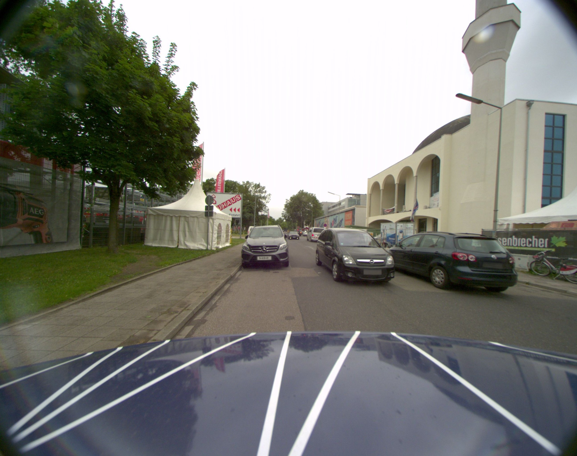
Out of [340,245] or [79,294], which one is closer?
[79,294]

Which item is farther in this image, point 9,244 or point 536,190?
point 536,190

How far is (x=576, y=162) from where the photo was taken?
15.2 meters

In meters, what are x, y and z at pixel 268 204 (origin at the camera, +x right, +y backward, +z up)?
(-7.85, -74.94, 9.55)

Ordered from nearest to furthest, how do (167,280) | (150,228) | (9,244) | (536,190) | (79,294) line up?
1. (79,294)
2. (167,280)
3. (9,244)
4. (150,228)
5. (536,190)

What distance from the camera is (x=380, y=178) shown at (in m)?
34.0

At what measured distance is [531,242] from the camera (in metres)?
9.18

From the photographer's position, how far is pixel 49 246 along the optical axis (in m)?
7.93

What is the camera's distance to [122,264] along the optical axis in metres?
7.21

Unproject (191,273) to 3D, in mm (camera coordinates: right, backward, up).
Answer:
(-3402, -7030, -1500)

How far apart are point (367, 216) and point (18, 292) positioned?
39.3 meters

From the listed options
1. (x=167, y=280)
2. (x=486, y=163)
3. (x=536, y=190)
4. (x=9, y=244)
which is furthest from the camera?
(x=486, y=163)

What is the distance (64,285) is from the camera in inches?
192

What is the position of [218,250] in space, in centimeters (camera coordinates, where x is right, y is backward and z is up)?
(-453, -1300, -131)

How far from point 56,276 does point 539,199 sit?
26851 mm

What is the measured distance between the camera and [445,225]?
2047 cm

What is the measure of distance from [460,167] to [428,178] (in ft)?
20.6

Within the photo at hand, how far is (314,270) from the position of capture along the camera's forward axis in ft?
26.7

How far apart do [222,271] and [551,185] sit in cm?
2400

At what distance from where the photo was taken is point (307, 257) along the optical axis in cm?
1187

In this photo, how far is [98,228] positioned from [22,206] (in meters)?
3.35

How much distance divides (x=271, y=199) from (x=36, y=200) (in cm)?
7070

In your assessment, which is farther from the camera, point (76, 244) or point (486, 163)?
point (486, 163)
